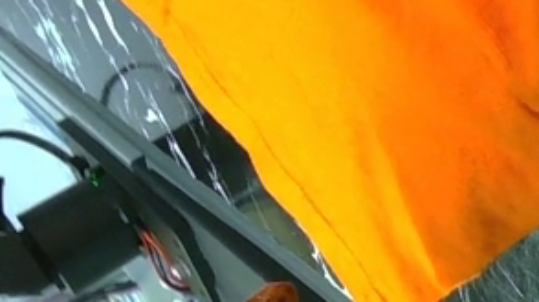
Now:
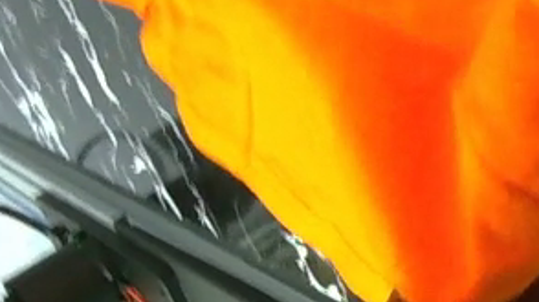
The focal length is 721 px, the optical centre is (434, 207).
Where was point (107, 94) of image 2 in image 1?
[115, 37]
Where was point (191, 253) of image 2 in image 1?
[207, 208]
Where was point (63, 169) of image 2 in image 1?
[82, 98]
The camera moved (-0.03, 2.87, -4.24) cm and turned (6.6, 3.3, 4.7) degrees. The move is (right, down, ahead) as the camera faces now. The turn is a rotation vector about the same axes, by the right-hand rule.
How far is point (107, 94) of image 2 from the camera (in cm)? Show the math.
Same point in image 1: (115, 37)
Lens distortion: small
With the camera's turn undone = (115, 37) rotated by (-6.6, -3.3, -4.7) degrees = (61, 148)
Parallax in y = 148 - 94 = 54 px
Pixels from centre = 148 - 207 = -59 px
Depth = (focal length * move down - pixels from centre * move ahead) / parallax = (721 * 2.87 - (-59) * (-4.24)) / 54 = (2069.27 - 250.16) / 54 = 1819.11 / 54 = 33.7 cm
